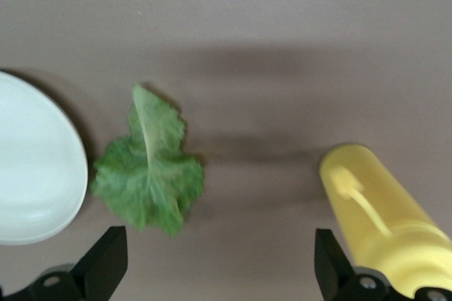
In this view, is the bottle at <392, 226> located to the right of the fingertips?
Yes
Across the image, toward the lettuce at <148, 169>, which way does the bottle at <392, 226> need to go? Left or right?
Left
Judging by depth from the camera, is the bottle at <392, 226> closer or farther than the lettuce at <148, 169>?
Closer
Please state whether the bottle at <392, 226> is down or up from the lettuce at <148, 169> in the image frame.
Down
